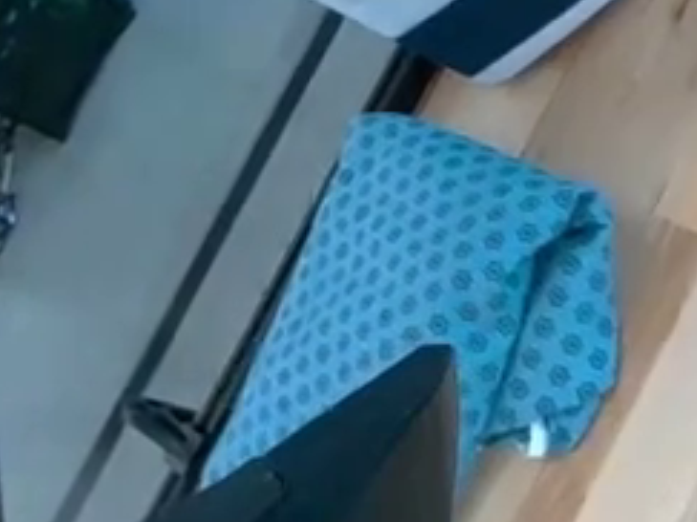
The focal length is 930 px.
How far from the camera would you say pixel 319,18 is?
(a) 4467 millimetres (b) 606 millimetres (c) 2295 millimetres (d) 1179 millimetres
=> (c) 2295 millimetres
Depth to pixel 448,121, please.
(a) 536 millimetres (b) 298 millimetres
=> (a) 536 millimetres
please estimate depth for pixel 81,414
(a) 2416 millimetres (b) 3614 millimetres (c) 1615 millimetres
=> (a) 2416 millimetres
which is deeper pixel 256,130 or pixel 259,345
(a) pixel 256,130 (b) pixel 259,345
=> (a) pixel 256,130
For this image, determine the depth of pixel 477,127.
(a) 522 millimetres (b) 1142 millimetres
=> (a) 522 millimetres
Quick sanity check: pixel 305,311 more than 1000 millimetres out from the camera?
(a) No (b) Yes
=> (a) No
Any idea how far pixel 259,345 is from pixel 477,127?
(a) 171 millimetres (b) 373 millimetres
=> (a) 171 millimetres
